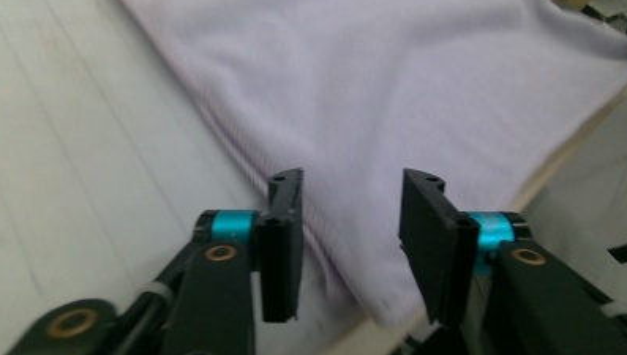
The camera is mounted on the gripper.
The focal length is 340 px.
[INFO] estimated depth of point (101, 155): 12 centimeters.
[INFO] point (15, 111) / point (473, 95) distance: 23 centimeters.
[INFO] d(point (480, 133), point (101, 155)): 19 centimeters.
[INFO] point (108, 231) range from camera: 11 centimeters.
[INFO] viewer distance to point (473, 95): 22 centimeters.
[INFO] closest to lens, point (480, 133) or point (210, 269): Point (210, 269).
